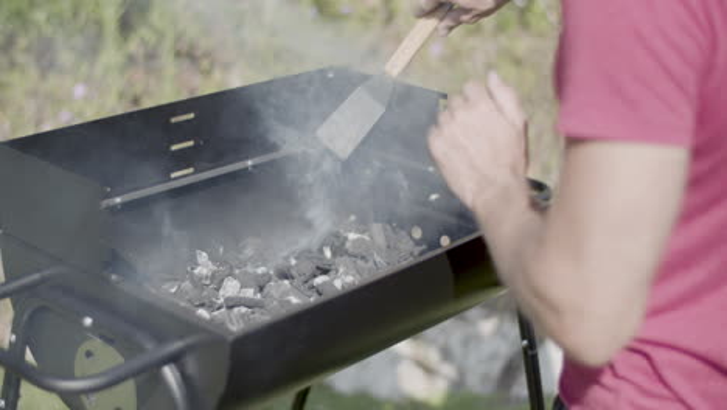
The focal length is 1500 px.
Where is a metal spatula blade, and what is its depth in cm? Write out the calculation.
Location: (356, 117)
Edges: (328, 148), (389, 76)
Span in the image = √((389 − 328)² + (148 − 76)²) = 94 px
True span ≈ 12.0 cm
Distance from the camera = focal length × true span ÷ span in the image = 1500 × 12.0 ÷ 94 = 191.5 cm
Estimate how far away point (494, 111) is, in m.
1.491
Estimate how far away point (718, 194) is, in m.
1.353
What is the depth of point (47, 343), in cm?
174.6
